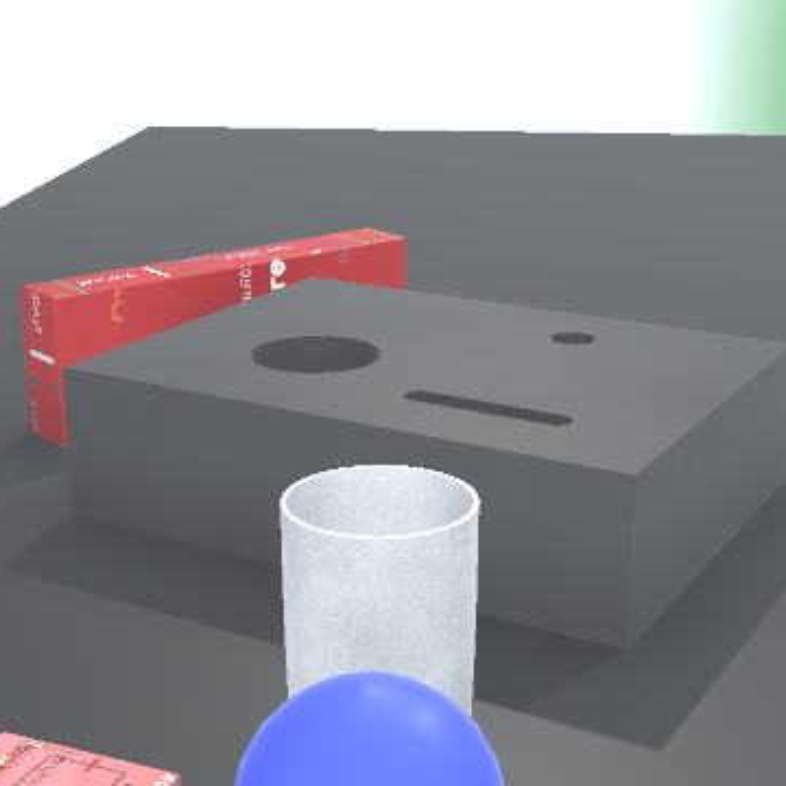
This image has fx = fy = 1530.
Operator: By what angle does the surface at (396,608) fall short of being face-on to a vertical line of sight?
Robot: 90°
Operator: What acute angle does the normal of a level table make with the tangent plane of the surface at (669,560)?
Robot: 0°
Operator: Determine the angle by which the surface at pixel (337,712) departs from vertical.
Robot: 71°
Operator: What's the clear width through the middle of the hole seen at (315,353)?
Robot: 5 centimeters
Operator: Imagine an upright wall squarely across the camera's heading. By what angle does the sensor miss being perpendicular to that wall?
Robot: 72°
